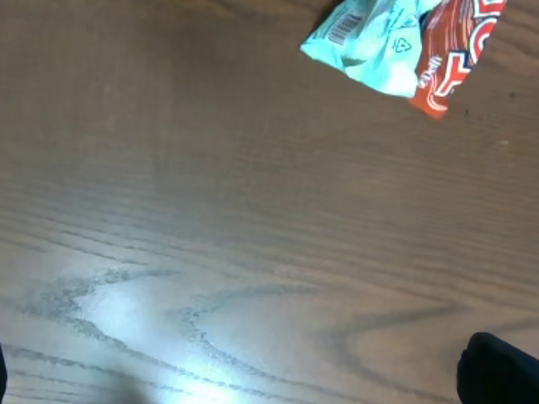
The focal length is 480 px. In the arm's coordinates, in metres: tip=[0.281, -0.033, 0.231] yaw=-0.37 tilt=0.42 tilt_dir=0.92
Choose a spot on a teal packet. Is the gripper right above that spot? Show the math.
Teal packet: at (365, 41)
Spot straight below the gripper: (188, 221)
Gap right in the image ≈ 0.108 m
Gap up in the image ≈ 0.116 m
Image right, in the arm's axes = (cos(yaw), sin(yaw)) = (cos(-0.37), sin(-0.37)) = (0.932, -0.362)
Image up, in the arm's axes = (-sin(yaw), cos(yaw)) = (0.362, 0.932)
Move = gap right * image right + gap up * image up = 0.108 * (0.932, -0.362) + 0.116 * (0.362, 0.932) = (0.143, 0.069) m
Target = tip + move = (0.281, -0.033) + (0.143, 0.069) = (0.424, 0.036) m
Length of the move = sqrt(0.143^2 + 0.069^2) = 0.159 m
Lined up (within 0.02 m)? 0.159 >= 0.02, so no
